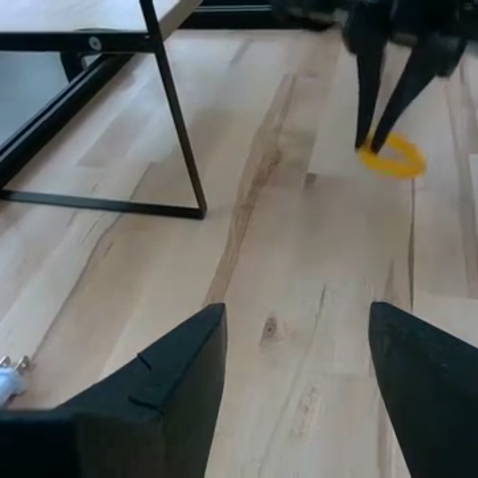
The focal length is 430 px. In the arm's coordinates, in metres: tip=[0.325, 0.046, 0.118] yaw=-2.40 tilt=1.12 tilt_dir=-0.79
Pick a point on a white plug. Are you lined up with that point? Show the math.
White plug: pixel (1, 384)
Spot straight below the gripper: (309, 477)
Offset right in the picture: about -0.166 m
Offset up in the picture: about 0.046 m
Picture right, in the arm's axes = (cos(yaw), sin(yaw)) = (cos(-2.40), sin(-2.40)) = (-0.737, -0.675)
Picture up, in the arm's axes = (-sin(yaw), cos(yaw)) = (0.675, -0.737)
Move = offset right * picture right + offset up * picture up = -0.166 * (-0.737, -0.675) + 0.046 * (0.675, -0.737) = (0.153, 0.078) m
Target = tip + move = (0.325, 0.046) + (0.153, 0.078) = (0.478, 0.124) m
Distance to move = sqrt(0.153^2 + 0.078^2) = 0.172 m
Lined up (within 0.02 m)? 0.172 >= 0.02, so no
